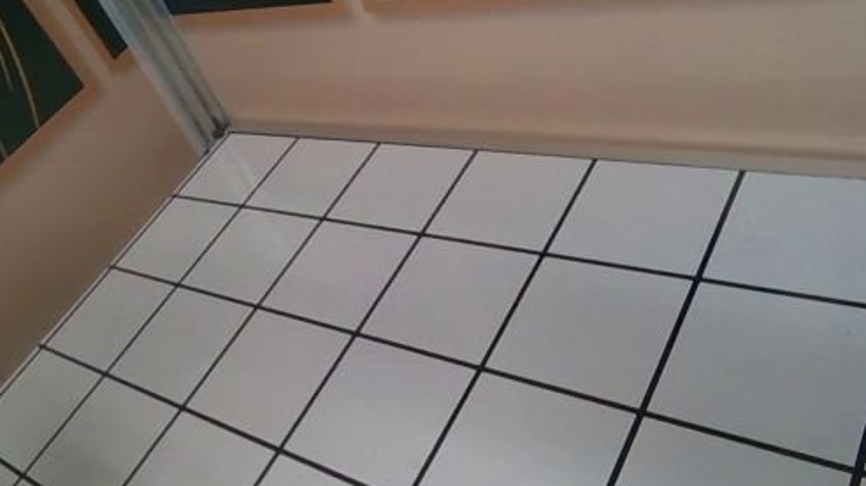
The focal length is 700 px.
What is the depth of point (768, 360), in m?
0.37
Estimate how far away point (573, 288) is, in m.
0.45
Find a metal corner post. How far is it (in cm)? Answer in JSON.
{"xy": [148, 21], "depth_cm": 70.5}
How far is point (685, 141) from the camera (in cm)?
50.1
